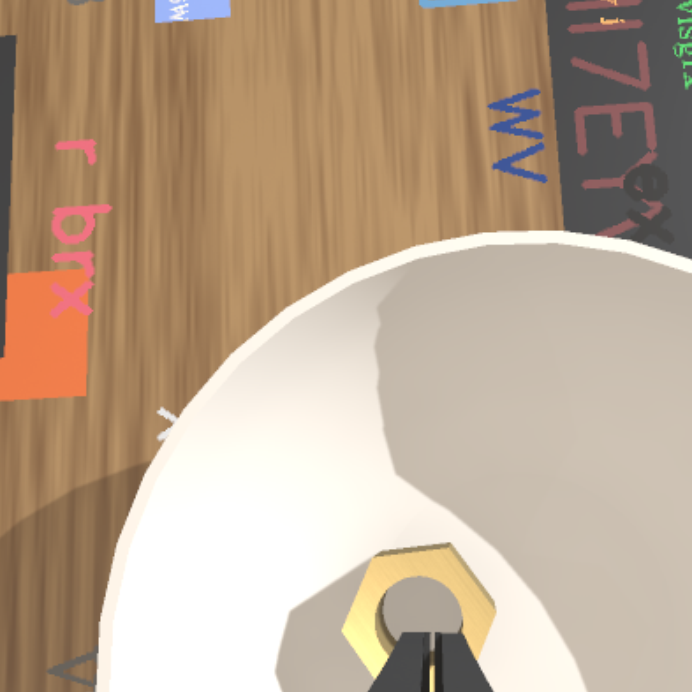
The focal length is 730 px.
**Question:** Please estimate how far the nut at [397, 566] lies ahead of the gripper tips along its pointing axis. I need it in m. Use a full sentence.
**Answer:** The forward distance from the fingertips along the tool axis to the nut at [397, 566] is 0.039 metres.

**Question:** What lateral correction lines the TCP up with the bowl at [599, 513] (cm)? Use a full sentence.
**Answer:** To line the gripper up with the bowl at [599, 513], it needs to move 4.3 centimetres right.

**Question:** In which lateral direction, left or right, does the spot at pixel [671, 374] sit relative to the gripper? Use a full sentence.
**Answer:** Compared with the jaws, the spot at pixel [671, 374] is off to the right.

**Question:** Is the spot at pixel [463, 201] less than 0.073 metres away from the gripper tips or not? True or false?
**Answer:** false

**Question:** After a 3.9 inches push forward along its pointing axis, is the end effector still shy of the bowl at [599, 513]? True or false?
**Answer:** false

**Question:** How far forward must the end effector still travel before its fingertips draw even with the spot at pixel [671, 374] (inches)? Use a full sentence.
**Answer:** Depth-wise, along the approach, the spot at pixel [671, 374] lies in front of the fingers by 1.8 inches.

